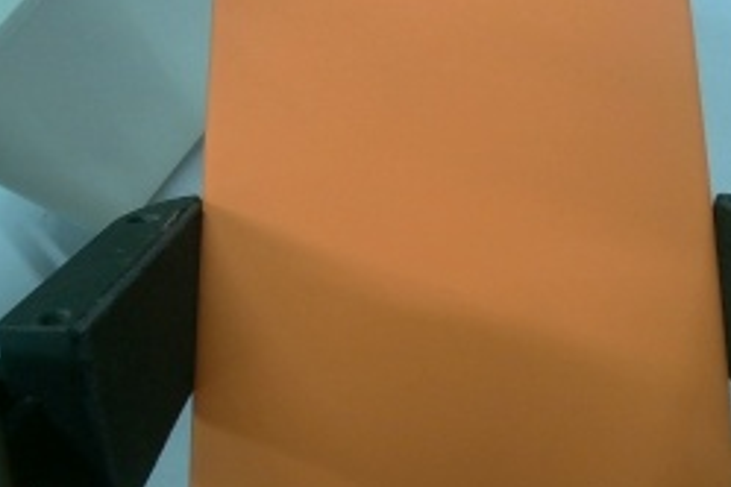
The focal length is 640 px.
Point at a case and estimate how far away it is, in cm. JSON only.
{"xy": [450, 189], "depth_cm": 8.9}
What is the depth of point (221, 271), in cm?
8.8
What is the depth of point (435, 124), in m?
0.09
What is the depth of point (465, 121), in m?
0.09
